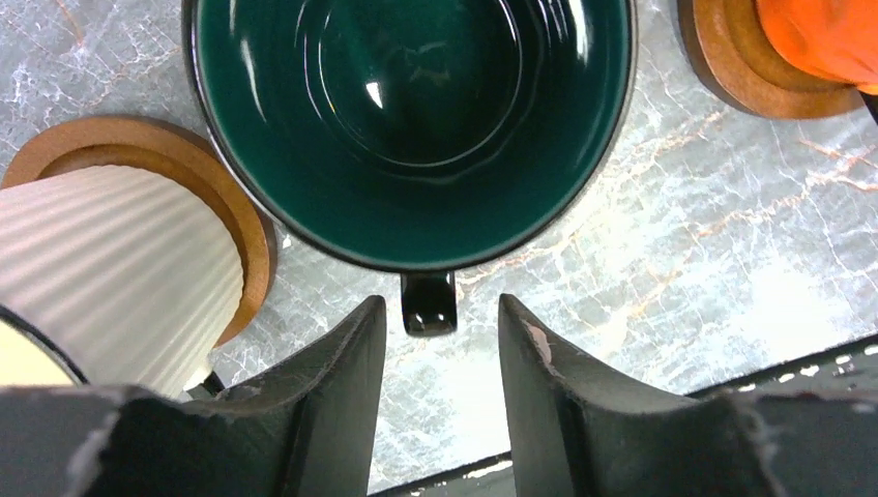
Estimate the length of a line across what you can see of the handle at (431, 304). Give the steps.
Physical size ≈ 1.6 cm
Opposite edges: (402, 306), (456, 303)
Size in the image = √((456 - 402)² + (306 - 303)²) = 54 px
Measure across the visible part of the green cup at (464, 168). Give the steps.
Physical size ≈ 7.6 cm
Opposite edges: (230, 168), (595, 168)
Size in the image = 595 - 230 = 365 px
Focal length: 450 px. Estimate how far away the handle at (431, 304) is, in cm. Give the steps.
Depth = focal length · physical size / size in the image = 450 · 1.6 / 54 = 13.3 cm
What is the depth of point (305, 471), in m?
0.067
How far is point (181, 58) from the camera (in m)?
0.170
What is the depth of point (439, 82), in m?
0.155
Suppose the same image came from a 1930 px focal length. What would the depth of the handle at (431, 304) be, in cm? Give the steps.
Depth = focal length · physical size / size in the image = 1930 · 1.6 / 54 = 57.2 cm
